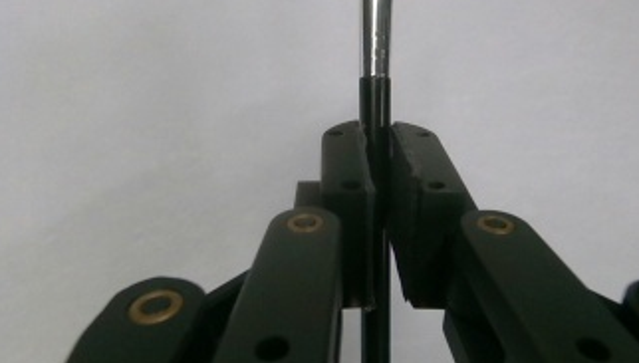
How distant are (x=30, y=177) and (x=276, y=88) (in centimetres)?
8.9

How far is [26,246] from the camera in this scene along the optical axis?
14.3 cm

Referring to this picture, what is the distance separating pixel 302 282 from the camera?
0.210 feet

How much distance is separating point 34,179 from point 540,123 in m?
0.196

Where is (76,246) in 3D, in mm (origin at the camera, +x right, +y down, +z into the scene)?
(-79, 21, 145)

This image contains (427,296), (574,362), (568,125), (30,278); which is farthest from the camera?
(568,125)

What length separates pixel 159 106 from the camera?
163 millimetres

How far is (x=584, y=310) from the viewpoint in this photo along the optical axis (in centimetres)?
5.6

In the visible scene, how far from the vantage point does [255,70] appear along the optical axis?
17.2cm

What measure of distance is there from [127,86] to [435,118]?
11.9cm

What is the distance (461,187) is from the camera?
85 mm

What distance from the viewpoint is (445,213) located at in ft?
0.276

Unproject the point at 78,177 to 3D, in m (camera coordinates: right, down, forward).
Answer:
(-0.081, -0.001, 0.151)

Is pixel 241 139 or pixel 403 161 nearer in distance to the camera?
pixel 403 161

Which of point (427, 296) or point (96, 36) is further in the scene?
point (96, 36)

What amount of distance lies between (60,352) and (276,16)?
142mm

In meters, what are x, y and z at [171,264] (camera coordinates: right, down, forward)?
(-0.049, 0.028, 0.147)

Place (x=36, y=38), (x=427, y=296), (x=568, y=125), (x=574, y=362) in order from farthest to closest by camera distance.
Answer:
(x=568, y=125)
(x=36, y=38)
(x=427, y=296)
(x=574, y=362)

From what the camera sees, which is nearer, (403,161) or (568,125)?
(403,161)

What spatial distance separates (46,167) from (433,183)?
13.1cm

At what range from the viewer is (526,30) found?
0.648ft

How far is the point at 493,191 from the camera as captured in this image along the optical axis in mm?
170
